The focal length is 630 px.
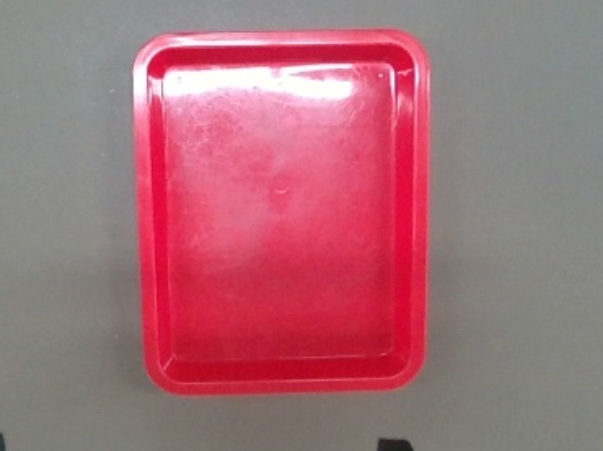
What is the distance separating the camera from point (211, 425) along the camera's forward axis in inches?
24.70

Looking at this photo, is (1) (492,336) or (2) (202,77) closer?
(2) (202,77)

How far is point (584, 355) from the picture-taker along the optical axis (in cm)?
65.6

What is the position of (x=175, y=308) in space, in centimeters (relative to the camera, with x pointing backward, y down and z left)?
(-60.6, 8.1, 12.3)

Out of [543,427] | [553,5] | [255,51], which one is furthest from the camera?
[543,427]

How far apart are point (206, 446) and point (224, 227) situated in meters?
0.225

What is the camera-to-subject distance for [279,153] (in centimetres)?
59.7

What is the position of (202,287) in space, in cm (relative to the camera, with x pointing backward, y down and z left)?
(-60.6, 6.0, 9.6)

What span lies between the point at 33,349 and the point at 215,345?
0.181 meters

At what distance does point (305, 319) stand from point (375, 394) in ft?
0.346

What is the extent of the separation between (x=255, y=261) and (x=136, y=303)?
0.123 m

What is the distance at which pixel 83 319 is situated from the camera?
23.63 inches

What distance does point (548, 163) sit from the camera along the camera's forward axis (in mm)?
626

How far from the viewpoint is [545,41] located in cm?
61.1

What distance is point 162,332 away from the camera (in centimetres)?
58.8

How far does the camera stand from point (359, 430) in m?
0.644

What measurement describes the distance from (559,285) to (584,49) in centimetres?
22.6

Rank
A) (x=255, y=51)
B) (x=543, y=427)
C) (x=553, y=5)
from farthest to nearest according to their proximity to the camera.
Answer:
(x=543, y=427)
(x=553, y=5)
(x=255, y=51)

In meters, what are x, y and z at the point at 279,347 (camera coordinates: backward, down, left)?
(-0.622, 0.120, 0.023)

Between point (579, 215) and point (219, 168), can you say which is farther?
point (579, 215)

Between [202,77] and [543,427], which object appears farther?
[543,427]

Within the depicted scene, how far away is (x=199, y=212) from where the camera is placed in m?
0.597

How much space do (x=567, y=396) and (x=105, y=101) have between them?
0.541m
